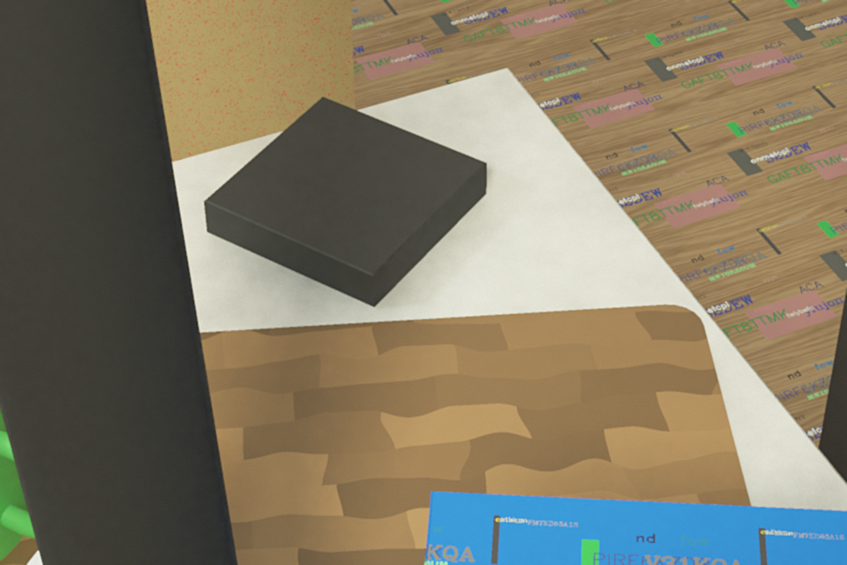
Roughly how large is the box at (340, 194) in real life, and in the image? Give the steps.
Actual size ≈ 10.4 cm
Opposite edges: (255, 156), (441, 239)
Size in the image = √((441 - 255)² + (239 - 156)²) = 204 px
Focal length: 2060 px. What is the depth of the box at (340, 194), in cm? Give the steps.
Depth = focal length · actual size / size in the image = 2060 · 10.4 / 204 = 105.0 cm
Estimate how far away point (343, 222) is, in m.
0.996
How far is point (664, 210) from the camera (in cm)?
241.7
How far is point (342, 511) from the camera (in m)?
0.887
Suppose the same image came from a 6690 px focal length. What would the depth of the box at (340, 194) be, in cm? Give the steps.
Depth = focal length · actual size / size in the image = 6690 · 10.4 / 204 = 341.1 cm
